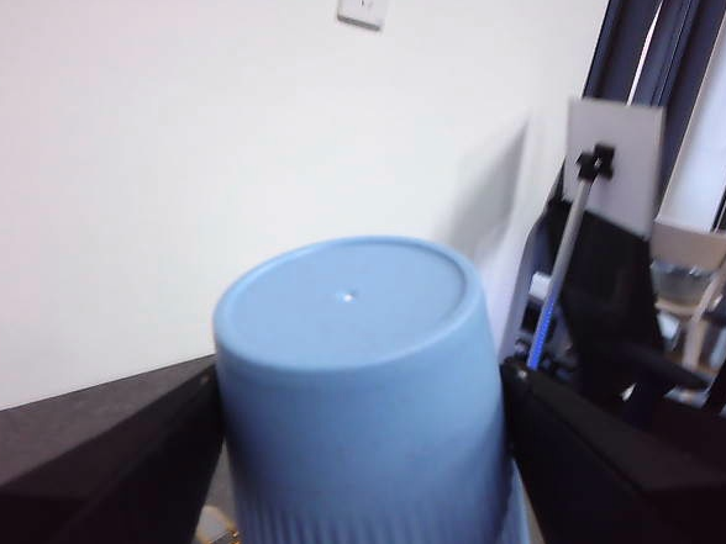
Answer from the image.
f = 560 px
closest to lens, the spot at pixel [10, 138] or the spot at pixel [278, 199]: spot at pixel [10, 138]
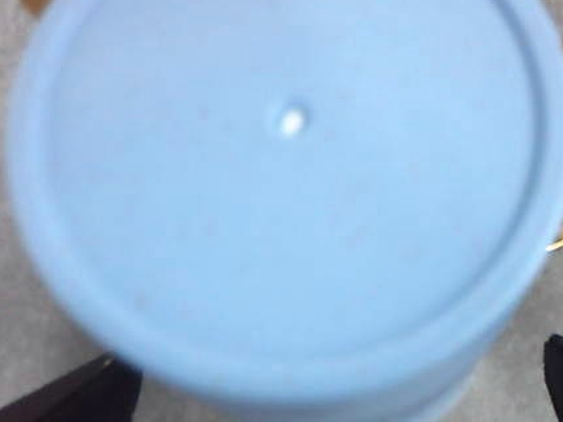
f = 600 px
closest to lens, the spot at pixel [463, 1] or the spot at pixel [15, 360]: spot at pixel [463, 1]
